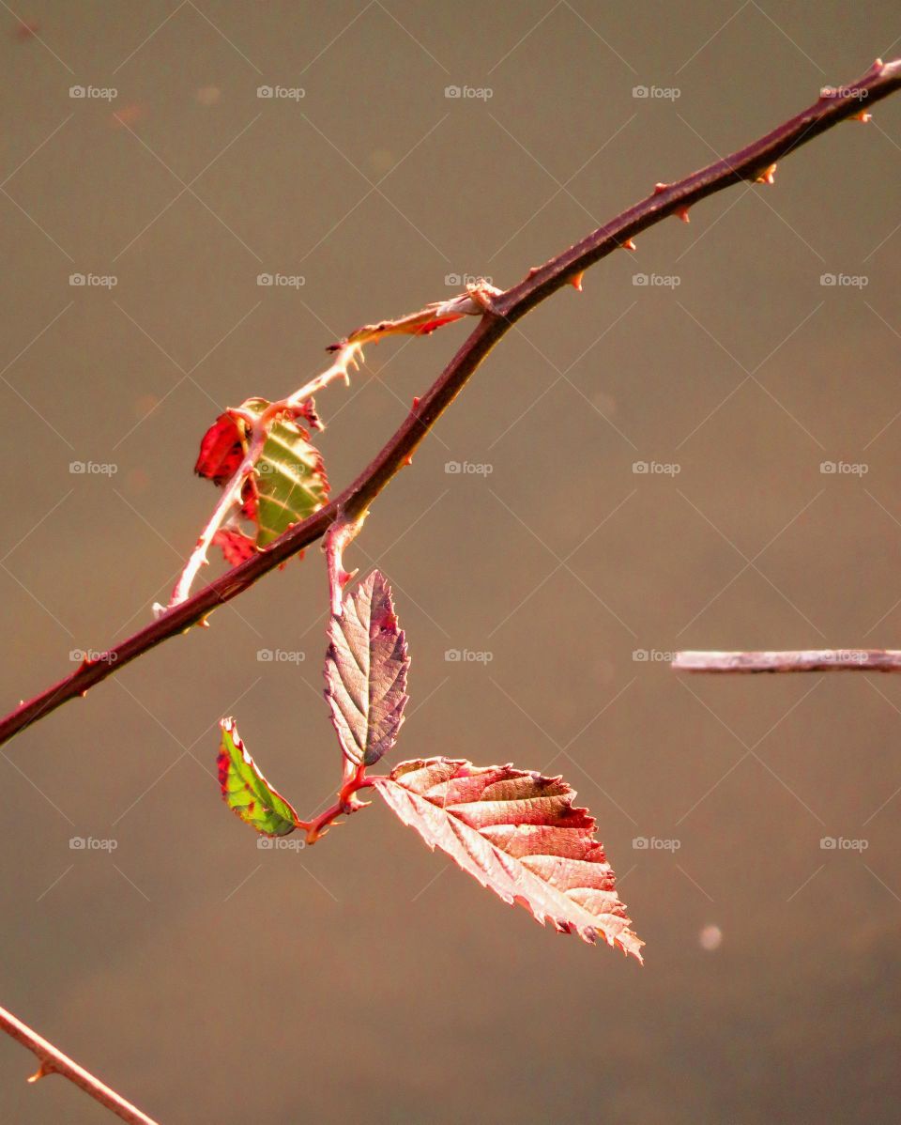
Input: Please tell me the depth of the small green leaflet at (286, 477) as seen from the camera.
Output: 33.0 centimetres.
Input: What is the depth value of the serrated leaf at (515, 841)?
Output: 25.5 centimetres.
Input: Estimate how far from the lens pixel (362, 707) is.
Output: 25.5 centimetres.
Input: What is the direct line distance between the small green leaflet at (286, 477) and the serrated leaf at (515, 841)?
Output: 10.8 centimetres.
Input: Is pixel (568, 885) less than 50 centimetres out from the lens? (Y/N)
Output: Y.
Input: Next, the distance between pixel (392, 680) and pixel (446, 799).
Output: 2.1 centimetres.
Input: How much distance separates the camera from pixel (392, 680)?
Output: 25.7 centimetres.
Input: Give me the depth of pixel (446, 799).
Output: 25.4 centimetres.
